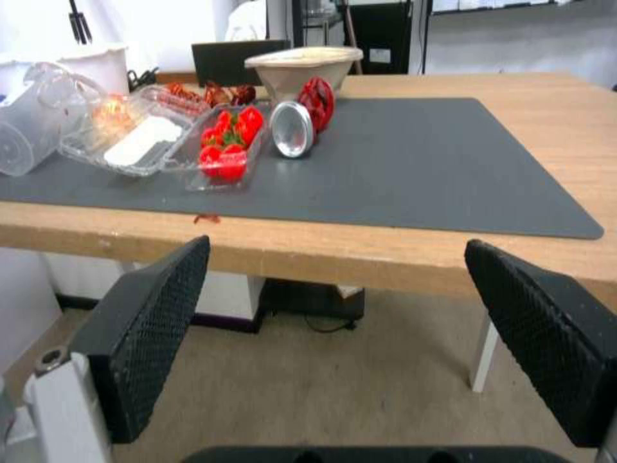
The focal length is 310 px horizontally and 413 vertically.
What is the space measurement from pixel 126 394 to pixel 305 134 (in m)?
0.303

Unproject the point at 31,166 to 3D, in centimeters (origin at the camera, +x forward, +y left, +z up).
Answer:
(37.7, 33.6, 6.3)

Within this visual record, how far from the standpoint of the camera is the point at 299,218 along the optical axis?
260 millimetres

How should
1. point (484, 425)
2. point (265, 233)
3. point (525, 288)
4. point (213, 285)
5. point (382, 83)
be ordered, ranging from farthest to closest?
point (213, 285)
point (484, 425)
point (382, 83)
point (265, 233)
point (525, 288)

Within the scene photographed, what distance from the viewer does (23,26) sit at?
0.911 metres

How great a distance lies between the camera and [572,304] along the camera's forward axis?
7.8 cm

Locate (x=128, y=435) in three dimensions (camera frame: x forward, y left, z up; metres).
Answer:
(0.069, 0.040, -0.033)

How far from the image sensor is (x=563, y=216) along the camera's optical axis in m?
0.229

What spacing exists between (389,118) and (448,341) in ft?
2.892

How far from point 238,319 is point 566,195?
1.090 meters

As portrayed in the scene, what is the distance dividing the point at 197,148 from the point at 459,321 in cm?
114.1

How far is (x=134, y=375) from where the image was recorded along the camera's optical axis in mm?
70

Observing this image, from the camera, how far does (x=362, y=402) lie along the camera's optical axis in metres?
0.973

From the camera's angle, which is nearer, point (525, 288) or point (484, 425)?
point (525, 288)

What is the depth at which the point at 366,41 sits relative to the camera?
2507 mm

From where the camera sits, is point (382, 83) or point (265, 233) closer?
point (265, 233)

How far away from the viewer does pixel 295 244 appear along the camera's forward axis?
23.4cm

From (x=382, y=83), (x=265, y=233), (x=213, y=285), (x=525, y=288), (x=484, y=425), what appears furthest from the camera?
(x=213, y=285)

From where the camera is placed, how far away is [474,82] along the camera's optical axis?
61.3cm

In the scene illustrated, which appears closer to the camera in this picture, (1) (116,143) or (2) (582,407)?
(2) (582,407)

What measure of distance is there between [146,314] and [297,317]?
1201 millimetres

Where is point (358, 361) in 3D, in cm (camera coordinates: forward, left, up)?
(108.2, -18.0, -33.2)

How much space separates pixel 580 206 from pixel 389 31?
2.539 m
